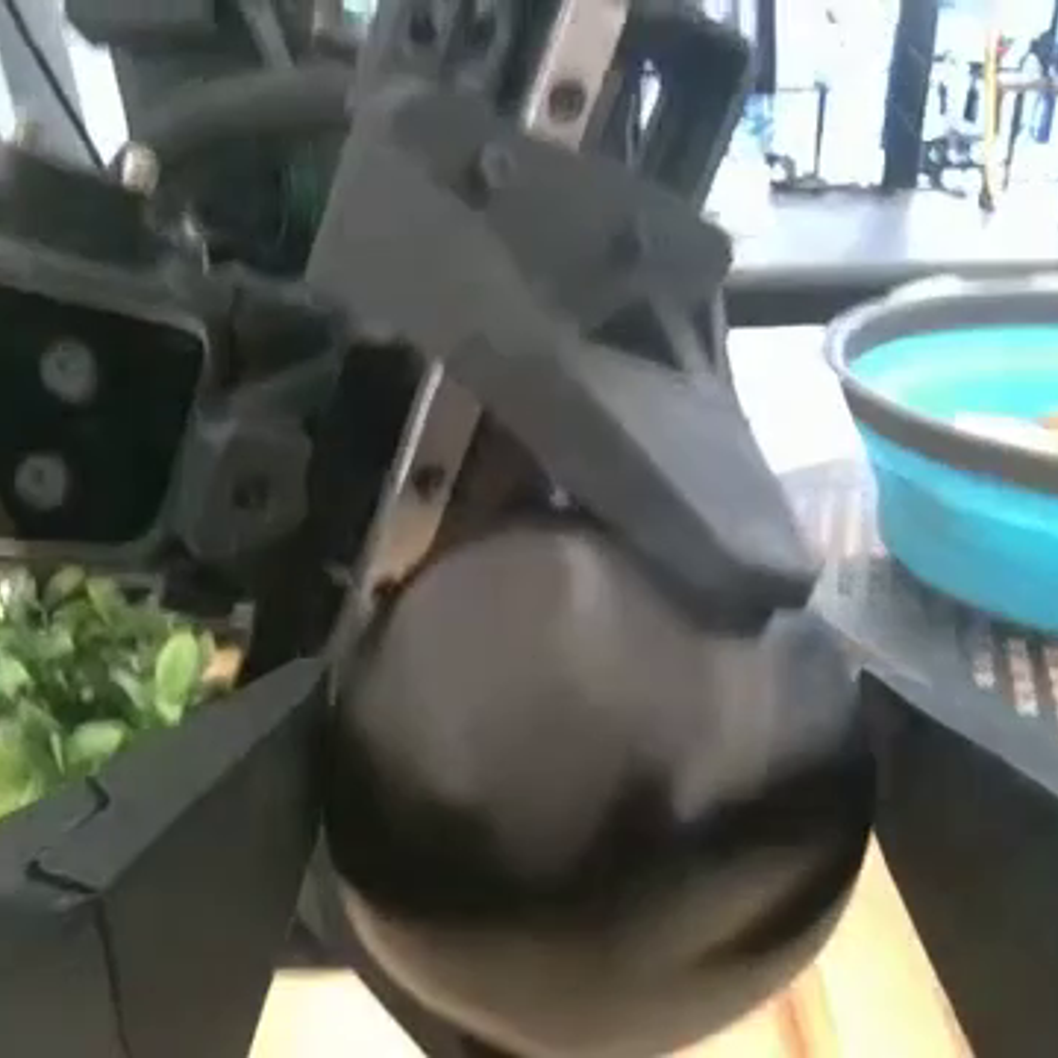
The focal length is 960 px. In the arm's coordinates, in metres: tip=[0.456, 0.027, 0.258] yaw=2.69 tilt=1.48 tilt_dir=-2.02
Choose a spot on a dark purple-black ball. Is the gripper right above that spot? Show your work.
Dark purple-black ball: pixel (595, 771)
Going straight down, the gripper lands at: (616, 698)
Offset right in the picture ≈ -0.004 m
Offset up in the picture ≈ -0.028 m
Picture right, in the arm's axes = (cos(yaw), sin(yaw)) = (cos(2.69), sin(2.69)) = (-0.900, 0.436)
Picture up, in the arm's axes = (-sin(yaw), cos(yaw)) = (-0.436, -0.900)
Move = offset right × picture right + offset up × picture up = -0.004 × (-0.900, 0.436) + (-0.028) × (-0.436, -0.900) = (0.016, 0.023) m
Target = tip + move = (0.456, 0.027) + (0.016, 0.023) = (0.472, 0.050) m
Distance to move = √(0.016² + 0.023²) = 0.028 m
Lined up (within 0.02 m)? 0.028 ≥ 0.02, so no
